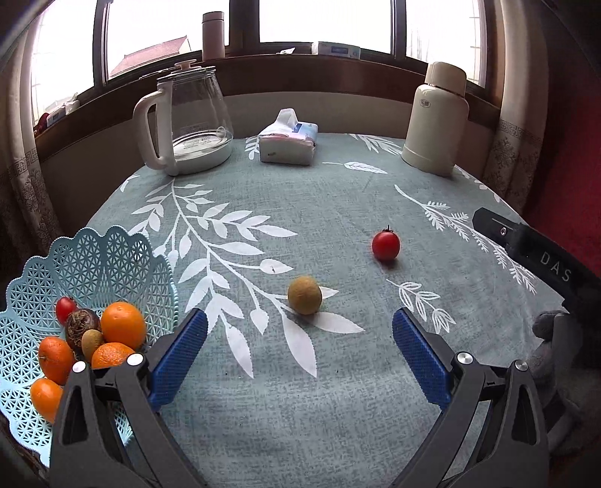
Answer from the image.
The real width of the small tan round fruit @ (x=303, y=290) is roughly 25 millimeters.
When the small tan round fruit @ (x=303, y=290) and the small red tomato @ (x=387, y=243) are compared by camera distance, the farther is the small red tomato.
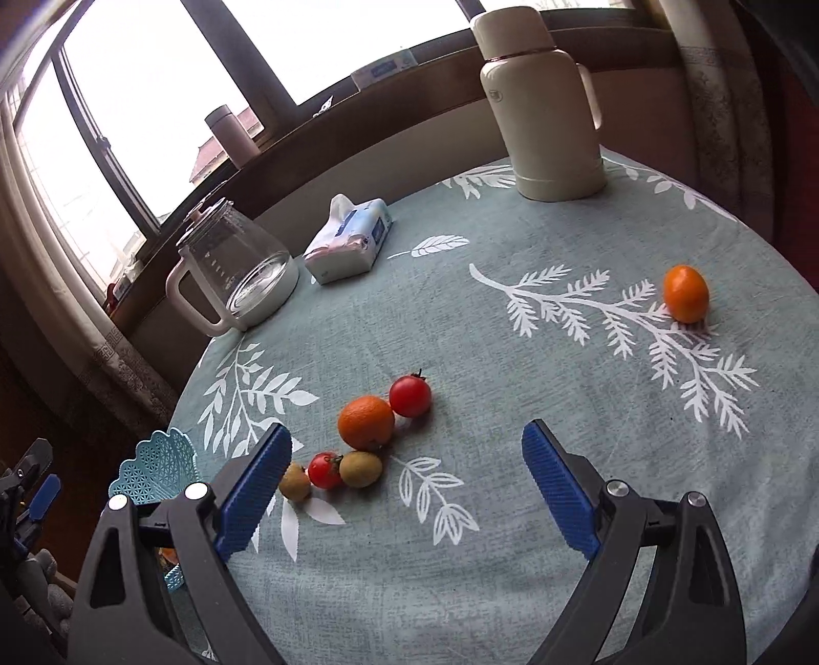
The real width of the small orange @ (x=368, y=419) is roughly 39 millimeters.
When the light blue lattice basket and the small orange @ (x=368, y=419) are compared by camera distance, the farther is the light blue lattice basket.
